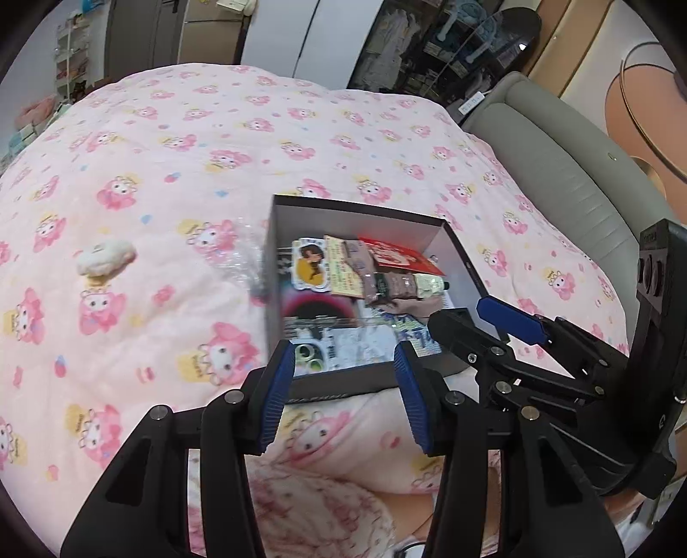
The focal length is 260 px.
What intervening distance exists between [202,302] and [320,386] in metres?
0.186

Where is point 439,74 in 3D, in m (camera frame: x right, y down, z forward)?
(0.726, -1.532, 1.414)

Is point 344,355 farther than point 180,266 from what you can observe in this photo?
No

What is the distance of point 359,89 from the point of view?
5.045 feet

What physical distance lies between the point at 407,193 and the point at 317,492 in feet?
1.984

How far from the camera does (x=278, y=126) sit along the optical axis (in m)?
0.597

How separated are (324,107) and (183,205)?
619mm

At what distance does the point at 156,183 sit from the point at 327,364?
42.8 centimetres

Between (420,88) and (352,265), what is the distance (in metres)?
1.921

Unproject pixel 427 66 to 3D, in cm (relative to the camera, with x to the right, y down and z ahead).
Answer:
(62.4, -155.4, 137.6)

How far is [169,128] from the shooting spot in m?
0.469

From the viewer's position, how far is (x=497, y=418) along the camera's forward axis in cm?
6.6

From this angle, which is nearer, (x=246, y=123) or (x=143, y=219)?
(x=143, y=219)

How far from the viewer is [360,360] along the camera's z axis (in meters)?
0.285

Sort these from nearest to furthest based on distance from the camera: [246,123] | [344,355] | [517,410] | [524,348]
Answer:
[517,410] → [344,355] → [524,348] → [246,123]

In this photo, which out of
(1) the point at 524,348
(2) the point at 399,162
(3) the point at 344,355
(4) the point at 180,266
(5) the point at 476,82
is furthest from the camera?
(5) the point at 476,82

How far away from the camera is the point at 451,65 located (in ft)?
4.377

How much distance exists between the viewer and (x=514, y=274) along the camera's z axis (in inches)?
20.78

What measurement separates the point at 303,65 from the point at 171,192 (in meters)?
1.590

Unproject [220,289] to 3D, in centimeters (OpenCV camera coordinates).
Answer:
(-16.0, 1.1, 32.3)

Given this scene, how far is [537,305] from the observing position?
46.5 cm

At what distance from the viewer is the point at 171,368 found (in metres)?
0.243
